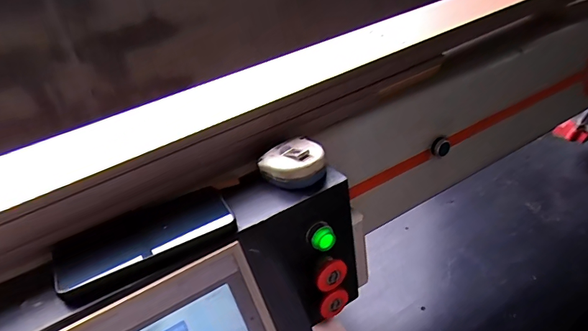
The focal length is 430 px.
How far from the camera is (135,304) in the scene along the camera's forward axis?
0.363 meters

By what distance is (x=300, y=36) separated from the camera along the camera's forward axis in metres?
1.564

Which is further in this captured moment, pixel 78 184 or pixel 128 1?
pixel 128 1

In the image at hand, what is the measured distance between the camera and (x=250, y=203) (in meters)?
0.462

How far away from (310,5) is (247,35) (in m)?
0.268

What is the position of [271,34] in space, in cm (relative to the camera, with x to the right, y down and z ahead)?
(-7.9, -46.9, 152.4)

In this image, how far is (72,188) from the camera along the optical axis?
39.7 centimetres

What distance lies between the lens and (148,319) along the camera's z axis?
36.5 centimetres

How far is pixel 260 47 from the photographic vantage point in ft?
5.013

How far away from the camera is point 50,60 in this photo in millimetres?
1249

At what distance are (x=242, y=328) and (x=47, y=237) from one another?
19.7 cm

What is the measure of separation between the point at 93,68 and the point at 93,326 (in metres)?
1.162

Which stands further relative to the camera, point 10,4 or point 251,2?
point 251,2

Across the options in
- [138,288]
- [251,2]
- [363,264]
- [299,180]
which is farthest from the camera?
[251,2]

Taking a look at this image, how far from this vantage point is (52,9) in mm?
1205

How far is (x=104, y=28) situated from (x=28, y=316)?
1156 millimetres

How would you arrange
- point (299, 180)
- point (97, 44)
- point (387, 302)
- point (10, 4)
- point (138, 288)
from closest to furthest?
point (138, 288), point (299, 180), point (387, 302), point (10, 4), point (97, 44)

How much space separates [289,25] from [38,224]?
1.301 m

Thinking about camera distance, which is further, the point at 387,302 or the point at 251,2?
the point at 251,2

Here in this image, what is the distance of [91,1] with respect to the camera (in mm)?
1258

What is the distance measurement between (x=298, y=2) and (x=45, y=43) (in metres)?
0.827

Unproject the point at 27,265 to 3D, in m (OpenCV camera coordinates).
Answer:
(-0.243, 0.091, 0.386)

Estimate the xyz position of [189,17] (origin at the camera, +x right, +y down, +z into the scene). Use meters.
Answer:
(-0.343, -0.487, 1.402)
